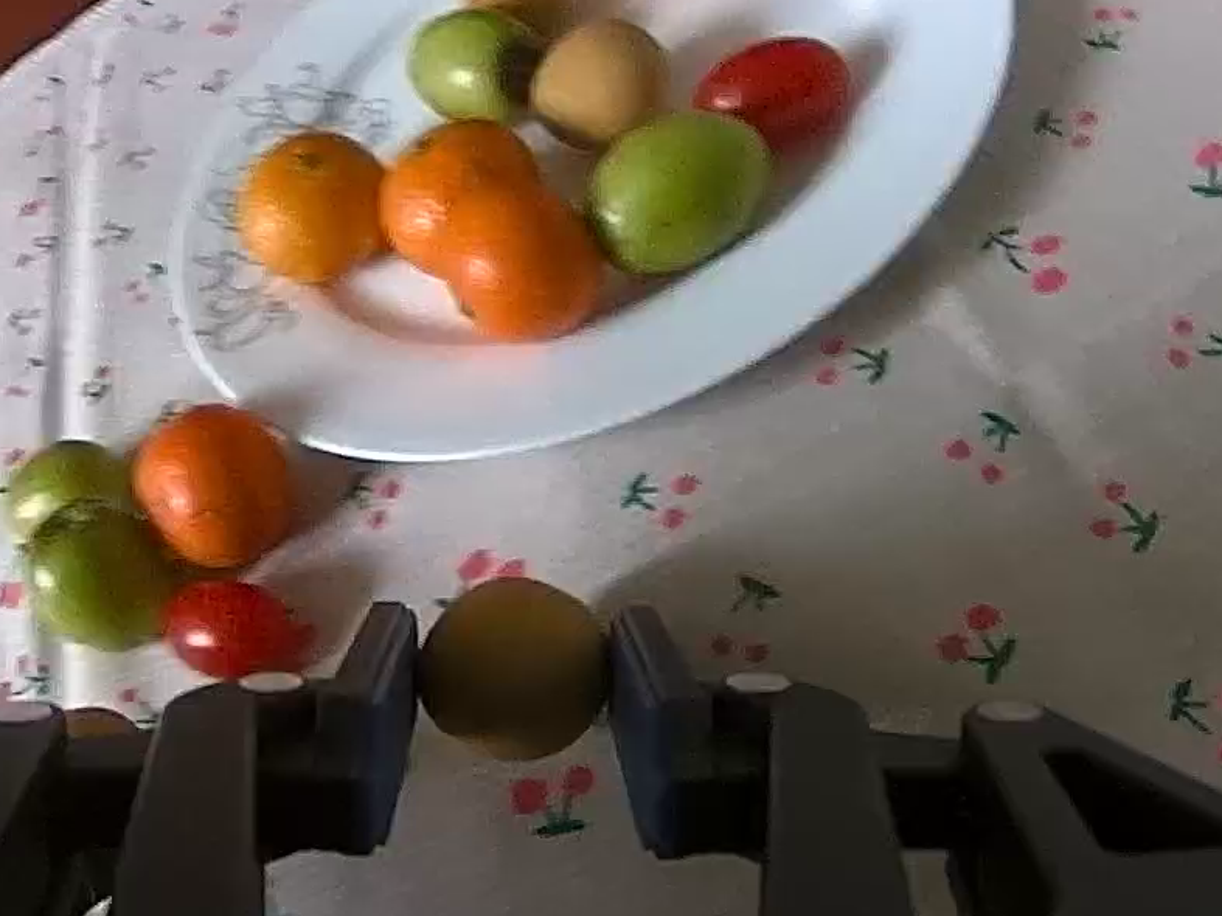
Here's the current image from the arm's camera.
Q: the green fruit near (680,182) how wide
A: About 3.5 cm
